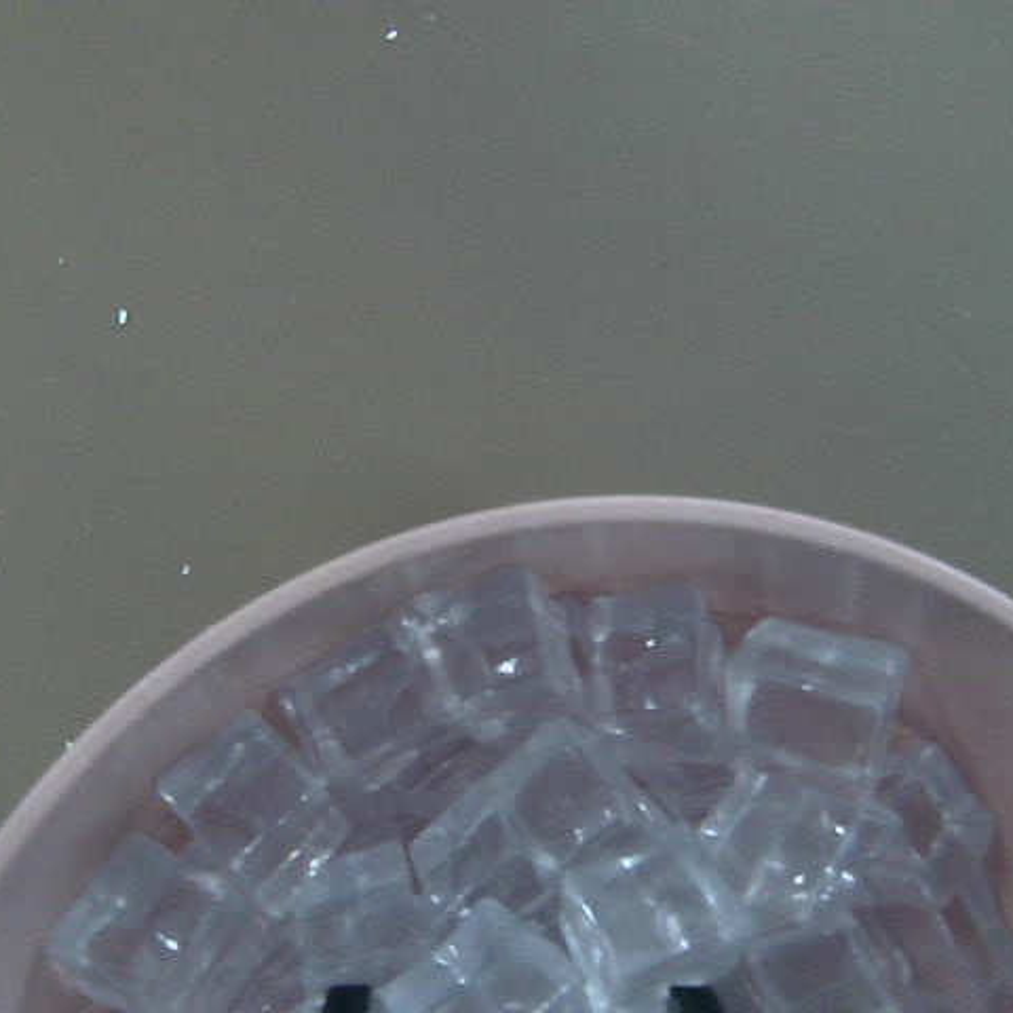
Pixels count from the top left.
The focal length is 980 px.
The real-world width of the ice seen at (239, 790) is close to 19 millimetres.
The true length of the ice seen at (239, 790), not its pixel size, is 28 millimetres.
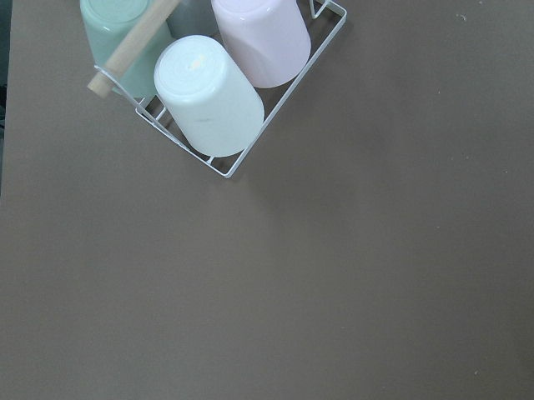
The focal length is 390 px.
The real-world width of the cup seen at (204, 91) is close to 62 millimetres.
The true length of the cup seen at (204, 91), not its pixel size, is 98 millimetres.
